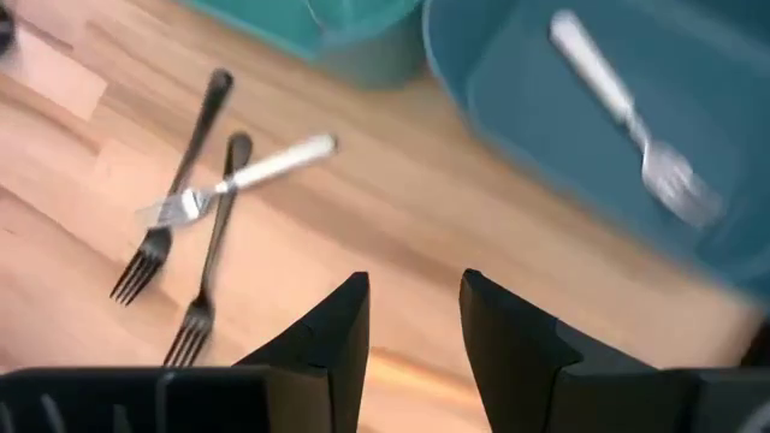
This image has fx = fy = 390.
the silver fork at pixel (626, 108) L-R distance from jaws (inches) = 6 right
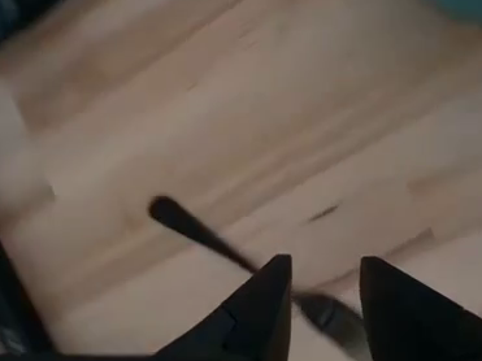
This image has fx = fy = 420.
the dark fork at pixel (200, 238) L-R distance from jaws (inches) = 3 left
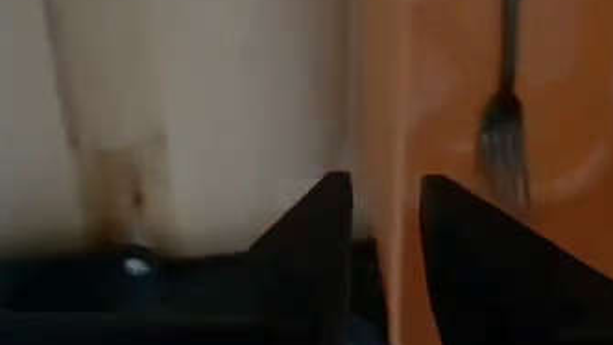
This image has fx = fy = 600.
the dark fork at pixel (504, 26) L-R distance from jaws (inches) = 3 right
